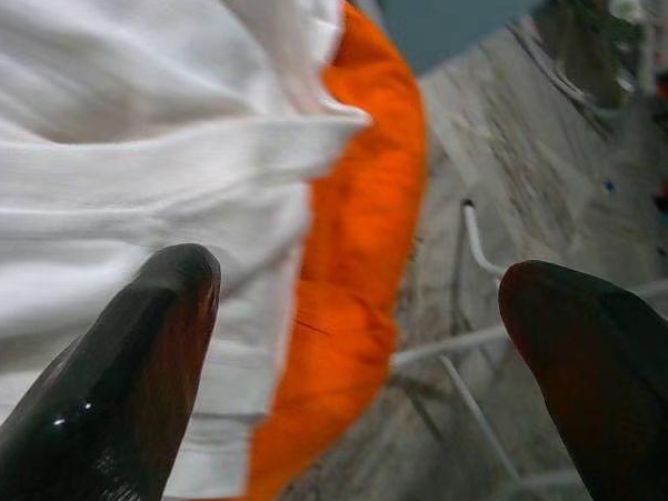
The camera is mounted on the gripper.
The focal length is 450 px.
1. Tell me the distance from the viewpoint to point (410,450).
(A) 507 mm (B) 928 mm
B
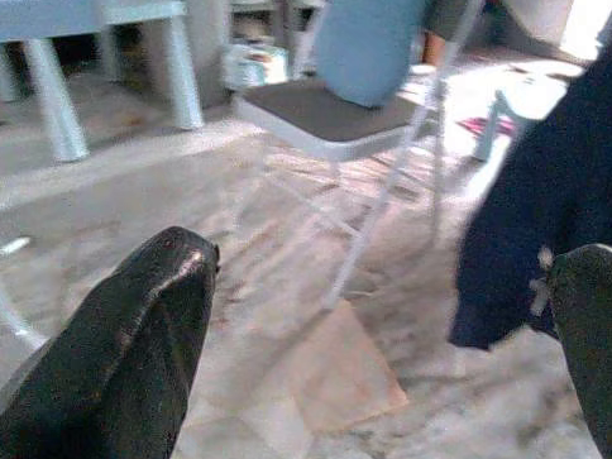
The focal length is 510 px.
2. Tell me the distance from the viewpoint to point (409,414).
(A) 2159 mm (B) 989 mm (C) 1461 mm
B
